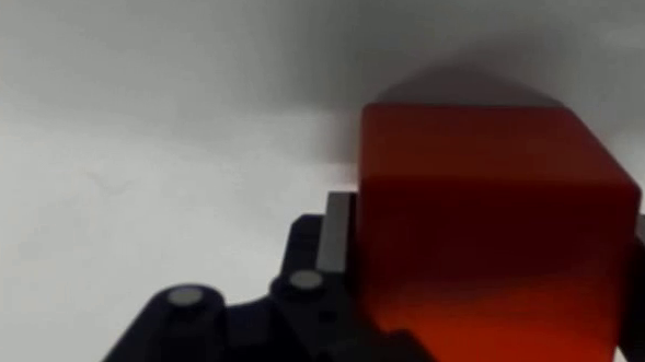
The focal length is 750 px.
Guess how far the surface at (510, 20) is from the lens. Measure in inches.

about 6.7 inches

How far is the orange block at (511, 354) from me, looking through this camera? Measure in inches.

about 5.7 inches

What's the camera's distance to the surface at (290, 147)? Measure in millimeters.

about 187 millimeters

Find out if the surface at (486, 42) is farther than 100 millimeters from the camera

yes

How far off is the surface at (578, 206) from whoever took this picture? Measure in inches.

about 5.3 inches

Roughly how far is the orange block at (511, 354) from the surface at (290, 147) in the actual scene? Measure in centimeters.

about 7.4 centimeters

